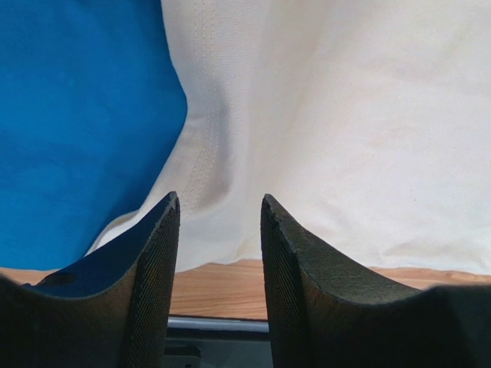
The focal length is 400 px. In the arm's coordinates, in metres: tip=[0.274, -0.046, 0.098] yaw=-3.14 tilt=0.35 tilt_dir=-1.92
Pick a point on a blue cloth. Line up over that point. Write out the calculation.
Blue cloth: pixel (2, 99)
Spot straight below the gripper: (206, 131)
Offset right in the picture: about -0.092 m
Offset up in the picture: about 0.019 m
Picture right, in the arm's axes = (cos(yaw), sin(yaw)) = (cos(-3.14), sin(-3.14)) = (-1.000, -0.002)
Picture up, in the arm's axes = (-sin(yaw), cos(yaw)) = (0.002, -1.000)
Move = offset right * picture right + offset up * picture up = -0.092 * (-1.000, -0.002) + 0.019 * (0.002, -1.000) = (0.092, -0.019) m
New position = tip + move = (0.274, -0.046) + (0.092, -0.019) = (0.366, -0.065) m
Length of the move = sqrt(0.092^2 + (-0.019)^2) = 0.094 m
Lined up before moving (within 0.02 m)? 0.094 >= 0.02, so no
